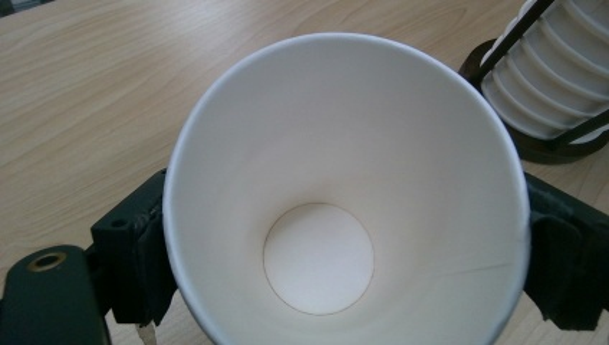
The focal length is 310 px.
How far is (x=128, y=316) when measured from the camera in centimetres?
6.7

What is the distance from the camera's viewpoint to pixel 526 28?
17.2 cm

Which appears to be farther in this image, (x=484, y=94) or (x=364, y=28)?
(x=364, y=28)

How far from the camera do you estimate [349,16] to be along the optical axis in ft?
0.85

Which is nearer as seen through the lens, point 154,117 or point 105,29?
point 154,117

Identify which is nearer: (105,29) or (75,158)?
(75,158)

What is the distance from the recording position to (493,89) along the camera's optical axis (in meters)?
0.21

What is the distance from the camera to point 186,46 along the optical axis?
0.23m

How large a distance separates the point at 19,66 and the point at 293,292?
0.796 feet

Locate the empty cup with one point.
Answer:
(338,209)

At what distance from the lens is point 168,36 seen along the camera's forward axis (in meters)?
0.24

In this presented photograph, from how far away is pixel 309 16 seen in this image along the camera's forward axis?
25.6 cm

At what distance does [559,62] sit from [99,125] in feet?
0.88

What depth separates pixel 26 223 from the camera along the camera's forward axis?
17.0 cm

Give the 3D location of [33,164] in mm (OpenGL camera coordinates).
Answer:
(-162, 5, -185)

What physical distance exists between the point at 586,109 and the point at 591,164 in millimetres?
63

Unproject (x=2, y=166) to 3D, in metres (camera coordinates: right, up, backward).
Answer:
(-0.179, 0.004, -0.183)

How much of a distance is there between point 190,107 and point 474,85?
0.651 ft
